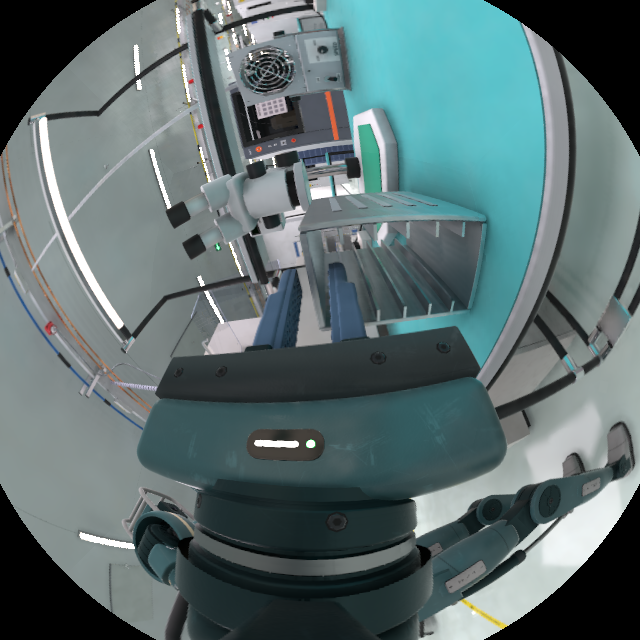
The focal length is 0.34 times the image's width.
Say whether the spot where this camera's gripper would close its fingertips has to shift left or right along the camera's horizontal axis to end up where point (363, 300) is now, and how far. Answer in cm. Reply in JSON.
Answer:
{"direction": "right", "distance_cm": 4.0}

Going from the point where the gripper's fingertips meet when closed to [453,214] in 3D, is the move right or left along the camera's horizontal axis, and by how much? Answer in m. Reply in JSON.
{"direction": "right", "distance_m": 0.086}

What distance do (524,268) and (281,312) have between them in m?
0.137

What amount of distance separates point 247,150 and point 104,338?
9.781 ft

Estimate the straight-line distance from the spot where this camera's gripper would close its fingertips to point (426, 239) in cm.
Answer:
14.1

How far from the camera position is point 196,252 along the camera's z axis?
1.053 feet

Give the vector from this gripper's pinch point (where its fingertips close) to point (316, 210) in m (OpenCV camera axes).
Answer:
(0.001, -0.055, 0.003)

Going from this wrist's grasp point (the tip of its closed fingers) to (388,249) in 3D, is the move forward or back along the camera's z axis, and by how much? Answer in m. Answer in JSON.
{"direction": "forward", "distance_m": 0.089}

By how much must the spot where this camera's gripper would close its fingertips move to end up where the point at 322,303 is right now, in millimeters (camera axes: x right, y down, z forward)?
(5, 17, 7)

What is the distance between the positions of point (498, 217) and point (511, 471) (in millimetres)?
1438

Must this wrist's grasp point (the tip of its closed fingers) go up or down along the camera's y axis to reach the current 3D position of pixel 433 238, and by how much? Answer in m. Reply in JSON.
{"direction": "up", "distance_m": 0.052}

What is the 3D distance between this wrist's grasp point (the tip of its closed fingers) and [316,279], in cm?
1.5

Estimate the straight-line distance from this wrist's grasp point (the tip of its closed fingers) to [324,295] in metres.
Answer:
0.037

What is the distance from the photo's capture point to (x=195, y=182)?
10.932 feet

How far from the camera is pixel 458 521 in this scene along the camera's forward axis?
341 millimetres

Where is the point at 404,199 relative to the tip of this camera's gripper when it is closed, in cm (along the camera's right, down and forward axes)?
(7.7, -7.6, 1.0)

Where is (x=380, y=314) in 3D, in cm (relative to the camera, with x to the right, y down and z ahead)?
(4.6, -0.4, 15.9)

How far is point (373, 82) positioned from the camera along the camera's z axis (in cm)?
18.0

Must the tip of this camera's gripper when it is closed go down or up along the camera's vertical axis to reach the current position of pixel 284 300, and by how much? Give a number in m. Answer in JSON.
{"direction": "down", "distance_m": 0.019}

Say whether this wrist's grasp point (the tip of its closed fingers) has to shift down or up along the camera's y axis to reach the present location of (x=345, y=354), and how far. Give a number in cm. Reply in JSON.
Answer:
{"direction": "down", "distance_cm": 4.0}
